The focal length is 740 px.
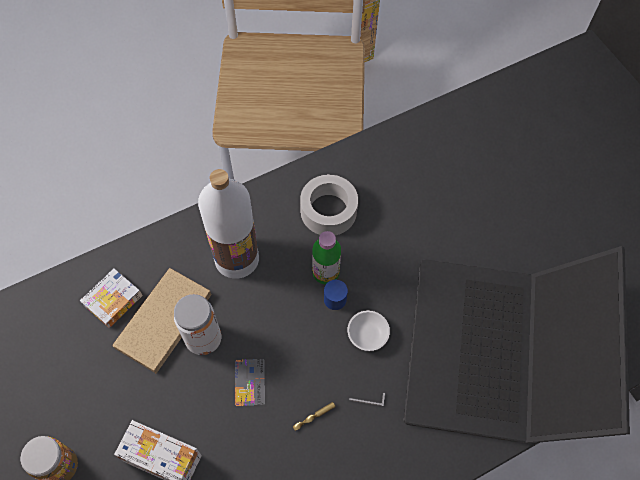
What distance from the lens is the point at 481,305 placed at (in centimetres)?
141.6

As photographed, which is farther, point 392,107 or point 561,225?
point 392,107

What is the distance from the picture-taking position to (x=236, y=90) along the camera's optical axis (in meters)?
2.217

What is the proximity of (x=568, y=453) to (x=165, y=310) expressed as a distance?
4.606ft

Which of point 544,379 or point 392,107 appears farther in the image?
point 392,107

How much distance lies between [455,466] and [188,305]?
54.3 centimetres

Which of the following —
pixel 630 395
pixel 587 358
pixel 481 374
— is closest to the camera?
pixel 587 358

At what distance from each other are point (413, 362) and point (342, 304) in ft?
0.560

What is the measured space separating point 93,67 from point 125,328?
173.9cm

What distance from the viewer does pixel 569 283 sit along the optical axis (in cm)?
135.8

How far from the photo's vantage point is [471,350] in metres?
1.376

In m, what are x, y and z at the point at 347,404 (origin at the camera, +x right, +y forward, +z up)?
(0.050, 1.343, -0.298)

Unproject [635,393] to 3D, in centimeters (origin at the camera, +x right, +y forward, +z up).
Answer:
(96.2, 226.2, -46.8)

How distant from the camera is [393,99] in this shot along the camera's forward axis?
277.3 centimetres

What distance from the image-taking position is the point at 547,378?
131.8 centimetres

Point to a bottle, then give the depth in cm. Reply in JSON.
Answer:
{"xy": [326, 258], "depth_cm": 134.8}

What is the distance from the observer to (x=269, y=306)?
1.426 meters

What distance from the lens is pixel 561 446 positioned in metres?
2.216
